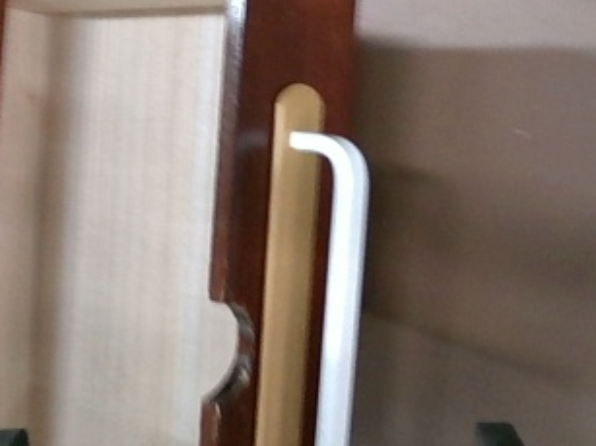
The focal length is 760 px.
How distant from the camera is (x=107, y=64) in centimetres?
43.3

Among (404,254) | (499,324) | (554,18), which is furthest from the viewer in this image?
(404,254)

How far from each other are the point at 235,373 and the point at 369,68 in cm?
22.6

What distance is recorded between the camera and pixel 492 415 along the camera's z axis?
1.393 ft

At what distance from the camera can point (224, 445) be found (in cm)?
31.4

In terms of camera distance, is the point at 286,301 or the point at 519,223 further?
the point at 519,223

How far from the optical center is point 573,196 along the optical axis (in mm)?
387

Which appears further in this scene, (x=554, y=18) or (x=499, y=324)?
(x=499, y=324)

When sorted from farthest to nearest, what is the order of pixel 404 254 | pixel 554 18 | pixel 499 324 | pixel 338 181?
pixel 404 254, pixel 499 324, pixel 554 18, pixel 338 181

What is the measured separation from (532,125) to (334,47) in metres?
0.133

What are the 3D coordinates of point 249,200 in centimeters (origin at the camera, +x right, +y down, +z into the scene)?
(-1.9, -0.9, 30.0)

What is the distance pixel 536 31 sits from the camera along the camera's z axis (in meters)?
0.392

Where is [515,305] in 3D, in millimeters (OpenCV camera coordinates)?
(118, 44, 412)

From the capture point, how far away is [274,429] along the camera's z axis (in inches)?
12.85

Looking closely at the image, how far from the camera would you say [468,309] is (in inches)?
16.90

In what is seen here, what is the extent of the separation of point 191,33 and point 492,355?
242mm

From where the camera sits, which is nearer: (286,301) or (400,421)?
(286,301)

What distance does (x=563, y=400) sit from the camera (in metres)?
0.398

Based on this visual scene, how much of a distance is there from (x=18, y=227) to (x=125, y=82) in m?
0.106

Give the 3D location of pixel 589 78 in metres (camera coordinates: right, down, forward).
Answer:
(0.148, -0.074, 0.377)

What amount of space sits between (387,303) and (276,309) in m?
0.164

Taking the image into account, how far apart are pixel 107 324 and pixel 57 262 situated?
0.049m

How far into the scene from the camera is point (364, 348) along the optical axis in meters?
0.478
